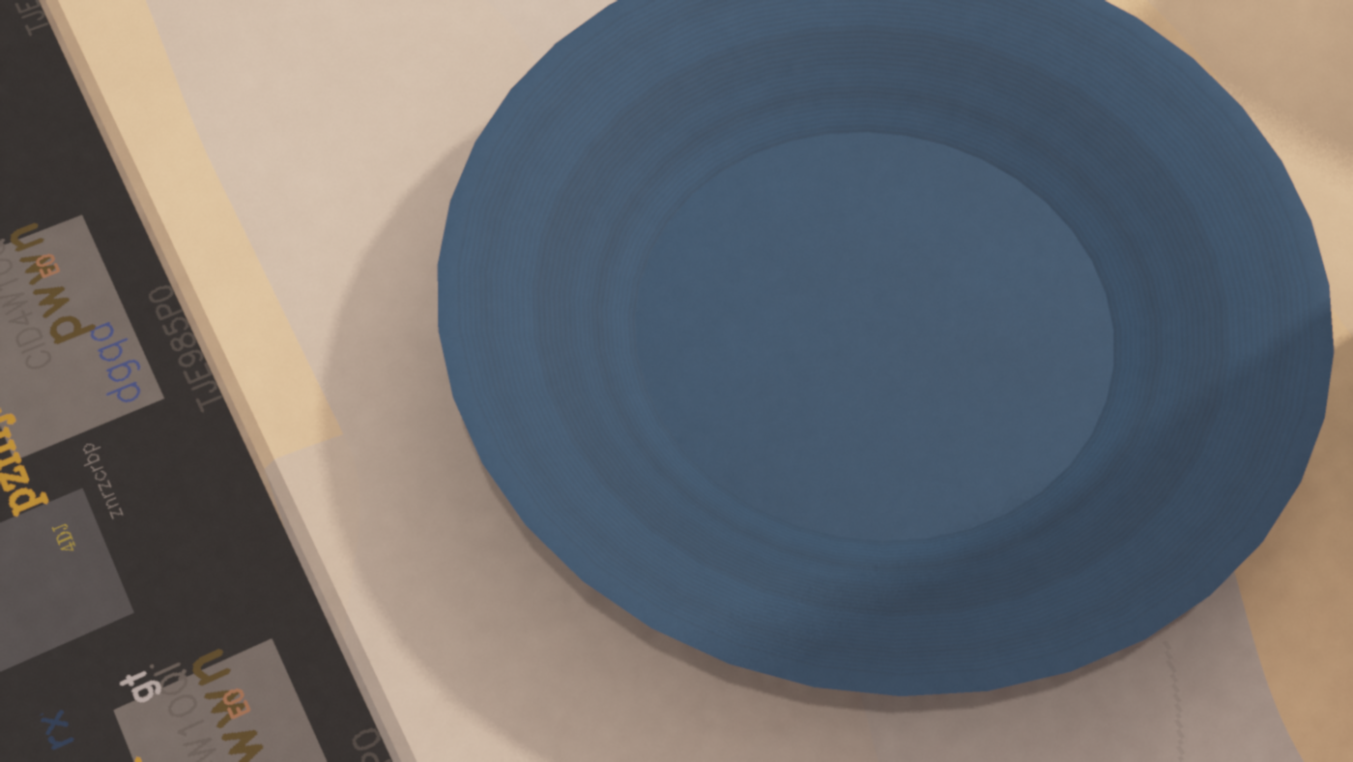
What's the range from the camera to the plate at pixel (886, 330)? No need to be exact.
It's roughly 328 mm from the lens.

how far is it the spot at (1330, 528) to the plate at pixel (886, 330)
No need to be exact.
roughly 77 mm

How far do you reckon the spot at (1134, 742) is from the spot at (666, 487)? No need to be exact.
Roughly 80 mm in a straight line.

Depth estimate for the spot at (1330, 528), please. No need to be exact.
316 mm or so.

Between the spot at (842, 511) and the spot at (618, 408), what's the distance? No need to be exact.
39 mm

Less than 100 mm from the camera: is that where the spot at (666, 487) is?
No.

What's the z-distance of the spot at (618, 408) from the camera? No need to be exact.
That's 316 mm.

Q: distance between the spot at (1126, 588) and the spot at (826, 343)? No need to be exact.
My estimate is 65 mm.

